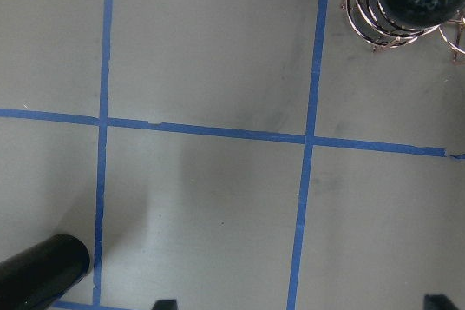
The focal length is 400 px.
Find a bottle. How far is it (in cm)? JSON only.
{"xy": [32, 279], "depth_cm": 39.5}
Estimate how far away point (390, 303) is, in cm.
48.1
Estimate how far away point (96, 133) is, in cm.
47.8
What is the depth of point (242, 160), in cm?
47.0
